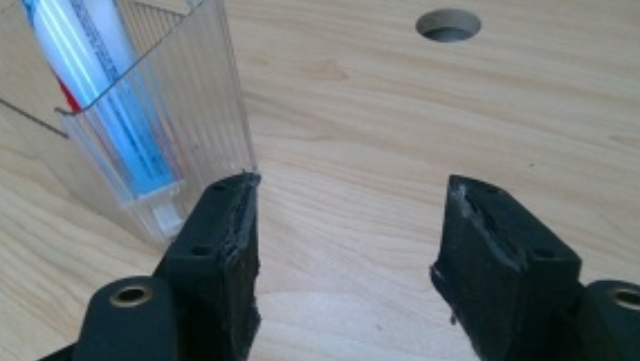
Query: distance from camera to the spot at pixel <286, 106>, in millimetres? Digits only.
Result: 342
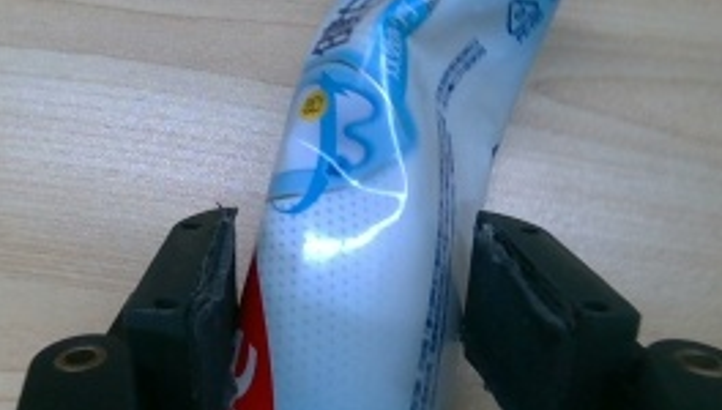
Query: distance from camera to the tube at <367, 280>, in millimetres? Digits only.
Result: 81
